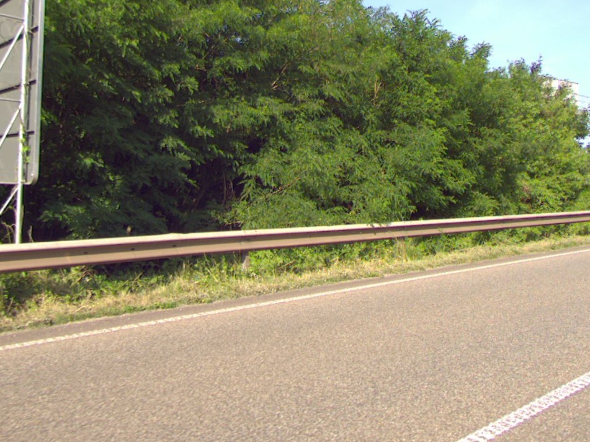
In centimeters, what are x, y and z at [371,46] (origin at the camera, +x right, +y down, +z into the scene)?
(196, -440, 1612)

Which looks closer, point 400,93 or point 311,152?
point 311,152

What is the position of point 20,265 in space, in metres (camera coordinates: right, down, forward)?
(-2.98, 0.48, 6.46)

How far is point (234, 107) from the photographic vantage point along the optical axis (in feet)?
48.2

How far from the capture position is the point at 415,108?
1651cm

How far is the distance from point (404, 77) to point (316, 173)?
4515 mm

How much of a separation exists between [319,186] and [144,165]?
15.3ft

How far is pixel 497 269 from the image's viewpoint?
10842mm

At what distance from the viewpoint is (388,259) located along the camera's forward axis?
35.9ft

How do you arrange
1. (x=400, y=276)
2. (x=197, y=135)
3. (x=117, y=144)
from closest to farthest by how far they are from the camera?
(x=400, y=276), (x=117, y=144), (x=197, y=135)

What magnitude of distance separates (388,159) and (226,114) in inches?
192

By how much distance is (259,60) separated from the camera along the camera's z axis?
16838 millimetres

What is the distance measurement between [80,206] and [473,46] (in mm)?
12936

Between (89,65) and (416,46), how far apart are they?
894 cm

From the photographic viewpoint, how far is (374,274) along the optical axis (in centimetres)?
994

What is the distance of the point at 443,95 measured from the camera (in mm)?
17220

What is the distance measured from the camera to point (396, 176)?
1634 centimetres

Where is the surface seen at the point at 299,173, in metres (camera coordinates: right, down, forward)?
(0.09, -1.07, 14.48)

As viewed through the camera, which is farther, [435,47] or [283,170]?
[435,47]

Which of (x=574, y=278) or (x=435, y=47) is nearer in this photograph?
(x=574, y=278)

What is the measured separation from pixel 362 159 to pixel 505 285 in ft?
25.4

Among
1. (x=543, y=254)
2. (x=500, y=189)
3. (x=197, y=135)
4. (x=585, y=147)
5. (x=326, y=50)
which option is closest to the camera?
(x=543, y=254)

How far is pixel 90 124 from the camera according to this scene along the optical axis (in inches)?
457
